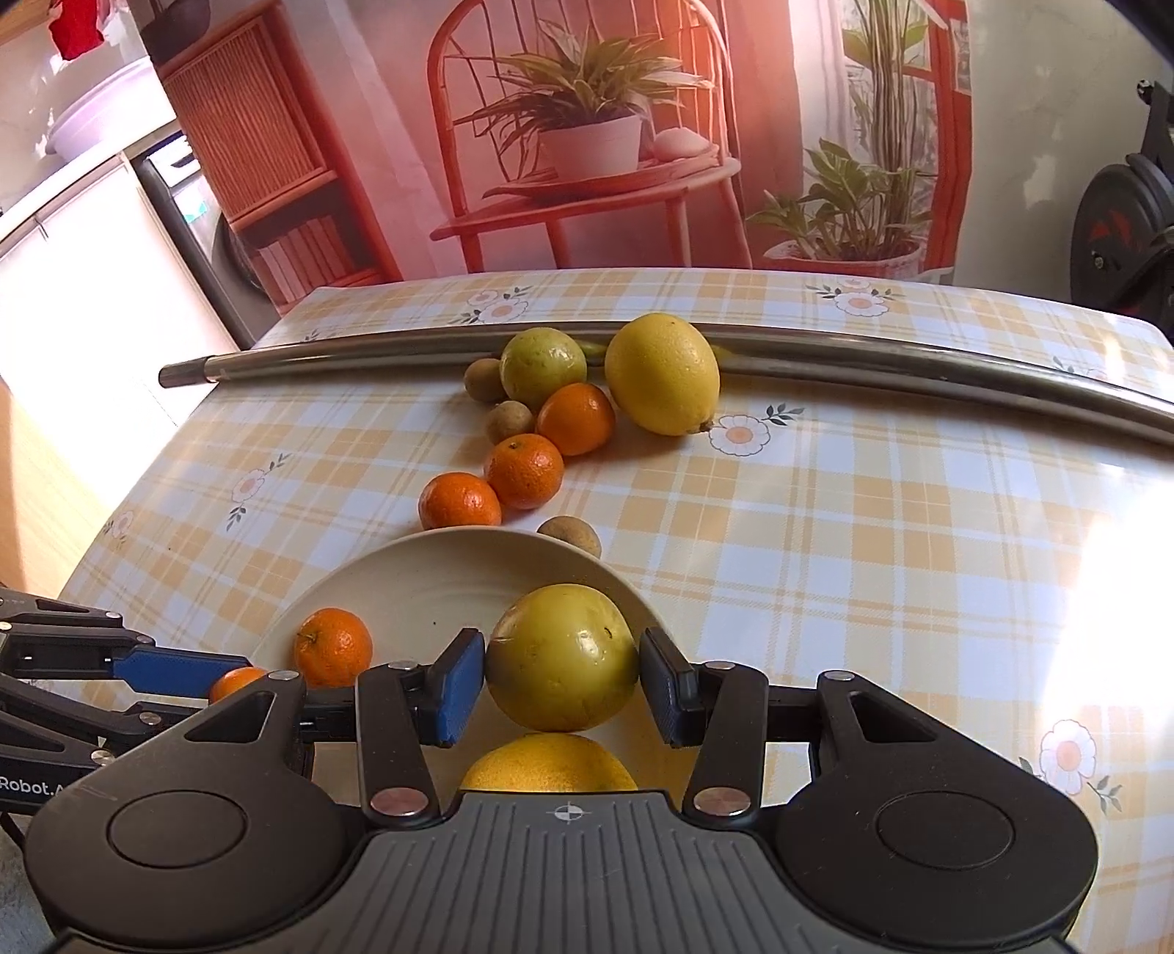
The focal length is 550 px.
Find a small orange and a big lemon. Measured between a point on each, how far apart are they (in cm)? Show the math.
Small orange: at (577, 419), depth: about 26.1 cm
Big lemon: at (658, 362), depth: about 24.0 cm
Gap in the image plane: about 4.3 cm
Depth gap = 26.1 - 24.0 = 2.1 cm
Straight-line distance = sqrt(gap in the image plane^2 + depth gap^2) = sqrt(4.3^2 + 2.1^2) = 4.8 cm
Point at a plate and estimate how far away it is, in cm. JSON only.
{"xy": [422, 588], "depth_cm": 23.5}
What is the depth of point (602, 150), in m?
0.624
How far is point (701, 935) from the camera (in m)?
0.037
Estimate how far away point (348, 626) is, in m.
0.211
